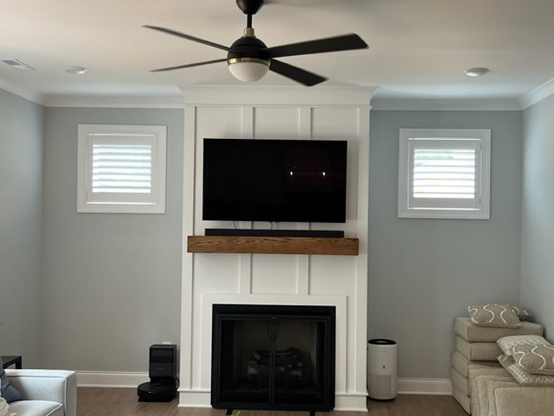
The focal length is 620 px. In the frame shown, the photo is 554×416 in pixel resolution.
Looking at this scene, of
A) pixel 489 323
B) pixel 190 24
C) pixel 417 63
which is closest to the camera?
pixel 190 24

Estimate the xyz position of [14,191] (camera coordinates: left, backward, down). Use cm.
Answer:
(222, -527, -14)

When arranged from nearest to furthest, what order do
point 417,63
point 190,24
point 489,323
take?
point 190,24
point 417,63
point 489,323

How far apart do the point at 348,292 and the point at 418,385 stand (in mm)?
1252

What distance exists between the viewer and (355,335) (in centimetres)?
512

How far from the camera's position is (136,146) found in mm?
5805

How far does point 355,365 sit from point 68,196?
3.03 meters

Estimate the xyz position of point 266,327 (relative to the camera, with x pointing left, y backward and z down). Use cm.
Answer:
(8, -517, 99)

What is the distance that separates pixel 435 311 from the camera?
5676mm

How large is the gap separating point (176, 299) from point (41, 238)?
4.52ft

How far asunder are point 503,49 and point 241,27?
166 cm

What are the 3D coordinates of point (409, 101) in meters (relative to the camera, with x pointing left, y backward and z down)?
(-1.20, -5.67, -0.97)

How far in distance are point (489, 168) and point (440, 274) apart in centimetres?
106

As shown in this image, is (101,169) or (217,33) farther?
(101,169)

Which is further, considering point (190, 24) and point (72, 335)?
point (72, 335)

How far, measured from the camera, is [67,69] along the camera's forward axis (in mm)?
4629

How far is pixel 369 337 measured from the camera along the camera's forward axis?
570 centimetres

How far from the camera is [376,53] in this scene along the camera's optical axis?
158 inches

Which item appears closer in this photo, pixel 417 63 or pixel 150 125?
pixel 417 63

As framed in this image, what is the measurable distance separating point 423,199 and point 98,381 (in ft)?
11.2

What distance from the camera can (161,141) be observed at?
19.0 feet

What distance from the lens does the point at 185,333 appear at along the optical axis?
5156 mm

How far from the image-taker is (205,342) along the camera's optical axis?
16.9 feet
